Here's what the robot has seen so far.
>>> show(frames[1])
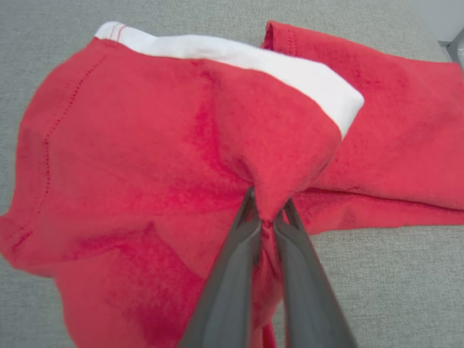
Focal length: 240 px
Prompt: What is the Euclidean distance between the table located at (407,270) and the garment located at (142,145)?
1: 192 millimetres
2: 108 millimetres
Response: 1

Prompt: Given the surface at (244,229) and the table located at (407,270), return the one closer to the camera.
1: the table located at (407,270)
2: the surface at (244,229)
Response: 2

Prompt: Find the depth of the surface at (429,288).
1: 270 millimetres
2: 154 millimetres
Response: 2

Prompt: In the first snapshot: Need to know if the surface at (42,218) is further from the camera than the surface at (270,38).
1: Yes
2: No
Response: 2

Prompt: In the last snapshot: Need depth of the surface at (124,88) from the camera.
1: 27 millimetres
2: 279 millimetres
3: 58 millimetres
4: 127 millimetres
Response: 4

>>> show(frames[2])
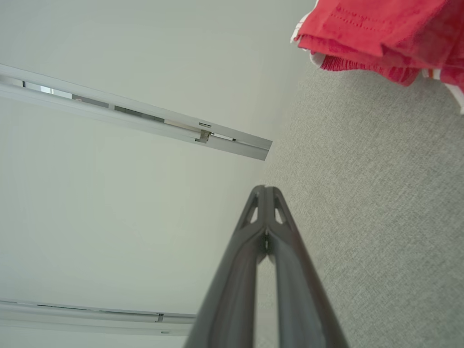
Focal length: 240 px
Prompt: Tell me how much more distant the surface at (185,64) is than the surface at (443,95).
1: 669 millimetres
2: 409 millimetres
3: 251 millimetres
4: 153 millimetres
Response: 2

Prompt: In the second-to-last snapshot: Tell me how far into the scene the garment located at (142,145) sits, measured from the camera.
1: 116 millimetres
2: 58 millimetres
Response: 1

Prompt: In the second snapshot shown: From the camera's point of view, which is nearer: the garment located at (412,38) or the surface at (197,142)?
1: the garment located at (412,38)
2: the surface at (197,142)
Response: 1

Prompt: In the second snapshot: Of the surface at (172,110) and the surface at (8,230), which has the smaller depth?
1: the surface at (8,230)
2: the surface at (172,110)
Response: 2

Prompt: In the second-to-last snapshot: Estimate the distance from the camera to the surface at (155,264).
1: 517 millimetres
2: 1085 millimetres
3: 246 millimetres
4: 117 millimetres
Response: 4

